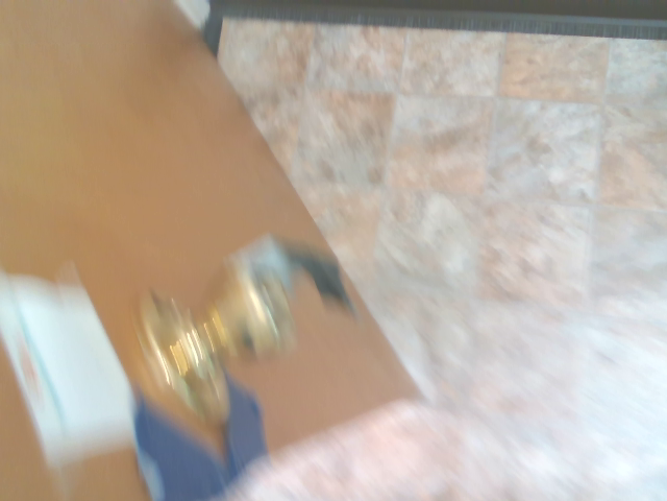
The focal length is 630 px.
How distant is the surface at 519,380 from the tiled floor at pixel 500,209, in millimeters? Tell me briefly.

Best guess: 318 mm.

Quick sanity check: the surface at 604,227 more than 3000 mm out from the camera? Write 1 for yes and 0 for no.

0

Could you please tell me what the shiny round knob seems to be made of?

The knob seems to be made of brass or another gold-coloured metal.

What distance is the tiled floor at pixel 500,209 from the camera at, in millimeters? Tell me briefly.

It's 1200 mm away.

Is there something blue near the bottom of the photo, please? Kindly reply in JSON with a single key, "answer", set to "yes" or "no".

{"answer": "yes"}

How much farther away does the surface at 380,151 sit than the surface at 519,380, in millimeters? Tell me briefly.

Looks like 170 mm.

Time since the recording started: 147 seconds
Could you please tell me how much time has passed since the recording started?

147 seconds have passed since the recording started.

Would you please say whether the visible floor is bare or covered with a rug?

The visible floor is bare.

